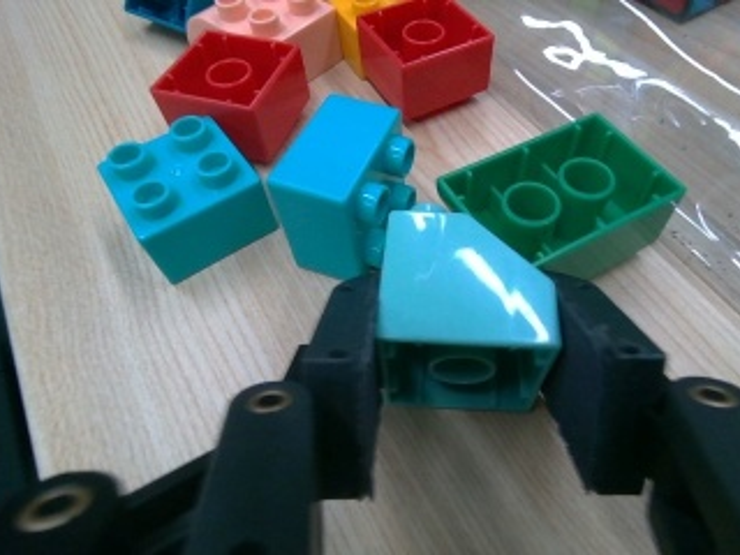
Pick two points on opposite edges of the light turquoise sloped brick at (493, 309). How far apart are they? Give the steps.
Actual size ≈ 2.9 cm
Endpoints: (378, 305), (558, 312)
Size in pixels = √((558 − 378)² + (312 − 305)²) = 180 px
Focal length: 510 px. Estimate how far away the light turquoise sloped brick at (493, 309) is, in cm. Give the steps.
Distance from the camera = focal length × actual size / size in pixels = 510 × 2.9 / 180 = 8.2 cm
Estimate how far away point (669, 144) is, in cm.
15.5
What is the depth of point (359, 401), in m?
0.069
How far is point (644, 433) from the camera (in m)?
0.071
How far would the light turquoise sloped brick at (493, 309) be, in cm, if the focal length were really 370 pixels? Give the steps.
Distance from the camera = focal length × actual size / size in pixels = 370 × 2.9 / 180 = 6.0 cm
